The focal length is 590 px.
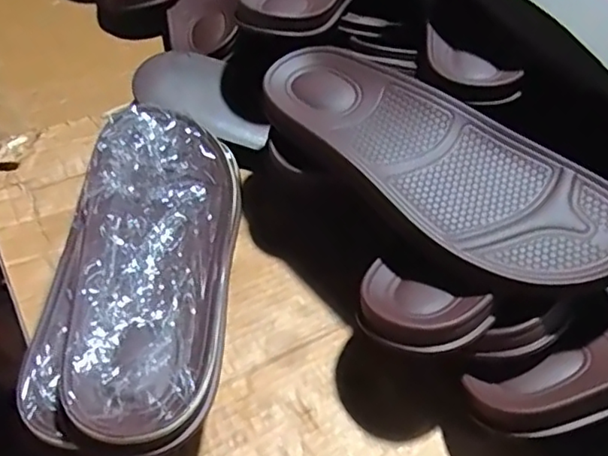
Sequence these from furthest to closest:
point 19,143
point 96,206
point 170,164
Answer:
1. point 19,143
2. point 170,164
3. point 96,206

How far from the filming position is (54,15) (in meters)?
0.612

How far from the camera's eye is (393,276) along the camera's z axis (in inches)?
14.32

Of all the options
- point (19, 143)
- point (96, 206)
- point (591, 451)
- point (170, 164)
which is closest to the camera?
point (591, 451)

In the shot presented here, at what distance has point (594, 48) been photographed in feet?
1.210

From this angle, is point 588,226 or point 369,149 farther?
point 369,149

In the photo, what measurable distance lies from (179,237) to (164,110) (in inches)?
5.36

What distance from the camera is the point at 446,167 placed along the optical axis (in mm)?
370

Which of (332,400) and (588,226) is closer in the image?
(588,226)

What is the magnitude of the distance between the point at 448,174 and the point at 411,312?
9.3cm

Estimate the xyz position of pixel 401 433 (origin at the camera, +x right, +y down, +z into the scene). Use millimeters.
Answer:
(59, 123, 357)

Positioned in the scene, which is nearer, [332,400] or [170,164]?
[332,400]

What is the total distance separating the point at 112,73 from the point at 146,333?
0.306 metres

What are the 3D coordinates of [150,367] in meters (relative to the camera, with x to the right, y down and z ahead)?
(-0.074, 0.068, 0.291)

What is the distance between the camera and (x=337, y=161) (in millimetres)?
384

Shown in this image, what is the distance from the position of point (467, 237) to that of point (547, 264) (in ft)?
0.151

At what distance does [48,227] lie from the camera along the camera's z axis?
17.30 inches

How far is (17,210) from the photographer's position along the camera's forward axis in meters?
0.446

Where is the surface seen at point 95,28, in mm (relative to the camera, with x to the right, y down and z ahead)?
(-210, -202, 598)

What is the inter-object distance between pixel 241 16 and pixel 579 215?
28.9cm

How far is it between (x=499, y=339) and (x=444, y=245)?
0.198 ft

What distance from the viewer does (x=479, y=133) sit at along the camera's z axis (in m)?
0.376

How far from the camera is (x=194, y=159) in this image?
42.6cm
